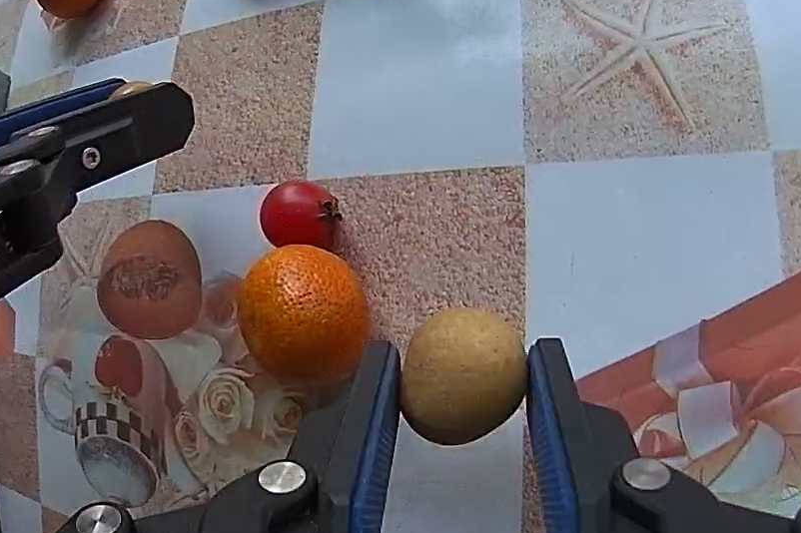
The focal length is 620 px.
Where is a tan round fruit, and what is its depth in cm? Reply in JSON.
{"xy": [465, 378], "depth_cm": 10.6}
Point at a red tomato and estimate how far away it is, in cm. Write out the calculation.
Position in the image: (300, 212)
Opposite edges: (260, 211), (340, 216)
Size in pixels = √((340 − 260)² + (216 − 211)²) = 80 px
Physical size ≈ 2.3 cm
Distance = focal length × physical size / size in pixels = 620 × 2.3 / 80 = 17.8 cm
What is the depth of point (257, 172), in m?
0.19
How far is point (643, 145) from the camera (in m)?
0.15
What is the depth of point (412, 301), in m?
0.16
